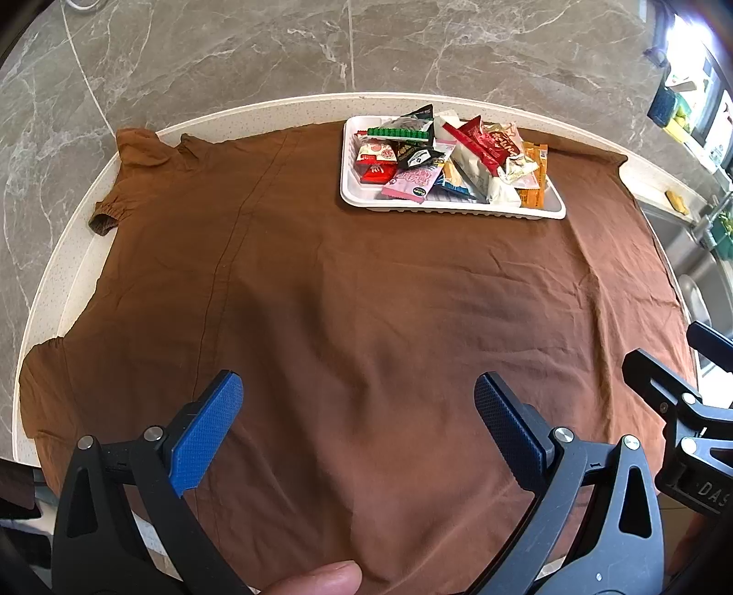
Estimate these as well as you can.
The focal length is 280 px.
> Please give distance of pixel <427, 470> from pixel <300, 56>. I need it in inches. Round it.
~20 inches
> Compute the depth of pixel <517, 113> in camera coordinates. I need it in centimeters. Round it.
It's 38 centimeters away.
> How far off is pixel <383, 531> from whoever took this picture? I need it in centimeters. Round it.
I'd estimate 17 centimeters.
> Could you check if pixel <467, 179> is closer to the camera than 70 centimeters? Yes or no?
Yes.
